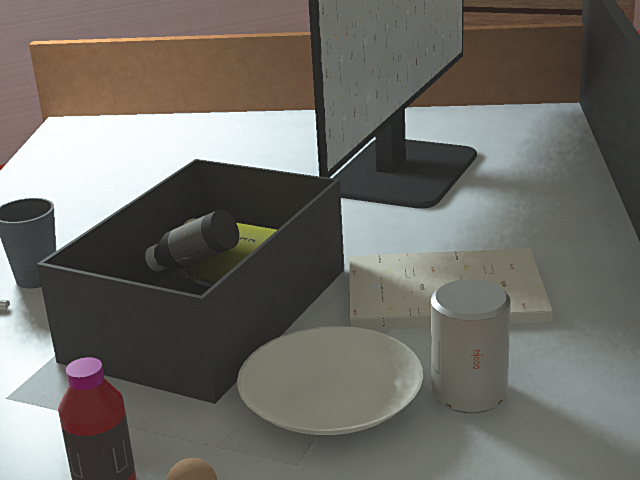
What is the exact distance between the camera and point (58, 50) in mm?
1794

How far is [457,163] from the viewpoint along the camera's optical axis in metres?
1.530

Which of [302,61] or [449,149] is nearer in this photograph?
[449,149]

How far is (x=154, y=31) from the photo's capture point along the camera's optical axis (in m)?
3.969

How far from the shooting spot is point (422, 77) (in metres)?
1.538

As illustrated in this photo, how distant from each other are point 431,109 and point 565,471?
958mm

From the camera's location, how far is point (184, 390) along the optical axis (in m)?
1.049

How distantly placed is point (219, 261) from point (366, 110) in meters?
0.310

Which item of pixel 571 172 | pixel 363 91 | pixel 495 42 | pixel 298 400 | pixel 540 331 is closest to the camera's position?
pixel 298 400

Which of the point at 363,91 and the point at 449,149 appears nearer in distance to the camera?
the point at 363,91

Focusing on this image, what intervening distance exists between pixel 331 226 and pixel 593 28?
64.4 centimetres

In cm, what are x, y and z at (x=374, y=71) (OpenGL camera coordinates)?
(7.1, 22.0, -136.4)

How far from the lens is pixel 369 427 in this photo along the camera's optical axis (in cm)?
95.6

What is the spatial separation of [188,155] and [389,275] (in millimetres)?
540

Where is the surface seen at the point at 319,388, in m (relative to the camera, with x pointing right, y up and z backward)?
(-0.001, -0.148, -1.044)

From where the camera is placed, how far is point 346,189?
1.468 metres

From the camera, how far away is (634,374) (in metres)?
1.043
